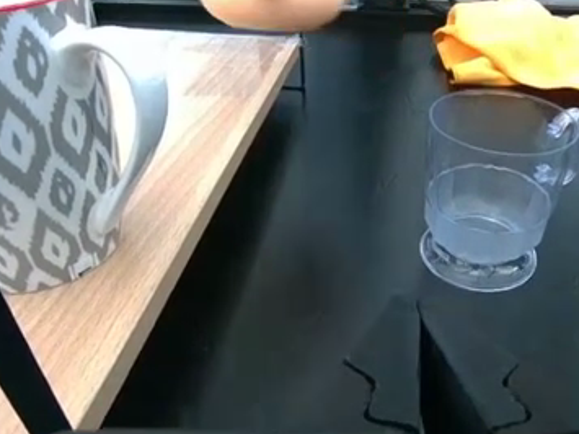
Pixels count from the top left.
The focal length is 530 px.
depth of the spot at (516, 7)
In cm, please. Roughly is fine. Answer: It's 53 centimetres away.
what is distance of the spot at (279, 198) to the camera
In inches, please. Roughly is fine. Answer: About 14 inches.
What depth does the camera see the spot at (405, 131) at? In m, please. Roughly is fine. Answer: The spot at (405, 131) sits about 0.42 metres away.
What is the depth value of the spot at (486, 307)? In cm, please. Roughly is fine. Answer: 26 centimetres.
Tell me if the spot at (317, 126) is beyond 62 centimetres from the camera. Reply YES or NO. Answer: NO.
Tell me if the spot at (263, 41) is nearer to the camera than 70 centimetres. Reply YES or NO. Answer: YES.
